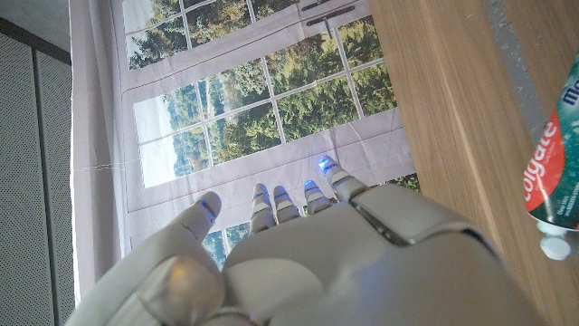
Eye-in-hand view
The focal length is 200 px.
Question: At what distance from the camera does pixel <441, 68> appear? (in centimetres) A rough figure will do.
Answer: 31 centimetres

